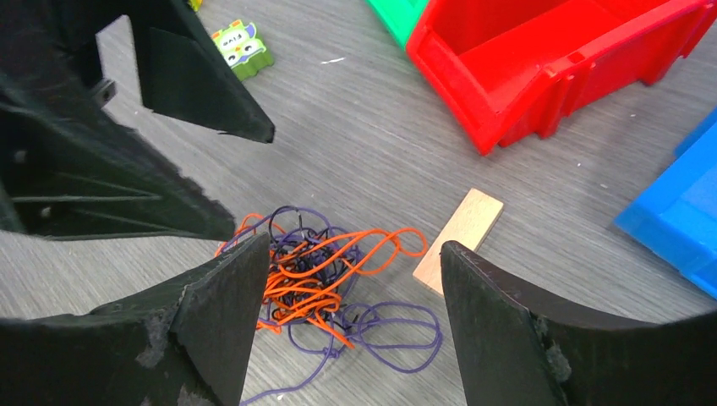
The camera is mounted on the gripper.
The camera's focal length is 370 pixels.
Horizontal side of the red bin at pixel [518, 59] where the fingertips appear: left
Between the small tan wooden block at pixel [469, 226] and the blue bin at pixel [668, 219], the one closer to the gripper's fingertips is the small tan wooden block.
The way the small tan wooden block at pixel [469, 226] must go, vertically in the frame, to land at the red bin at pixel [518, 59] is up.
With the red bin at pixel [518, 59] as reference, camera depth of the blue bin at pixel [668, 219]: closer.
